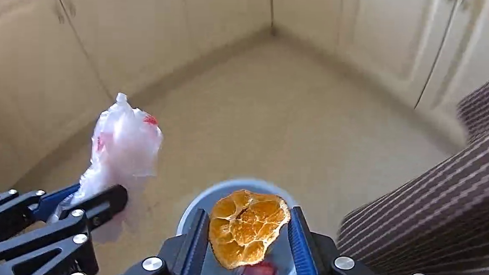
Let's figure out how wide the dried orange peel is. Use mm. Approx. 32 mm
Give me the depth of the dried orange peel. Use mm. Approx. 116 mm
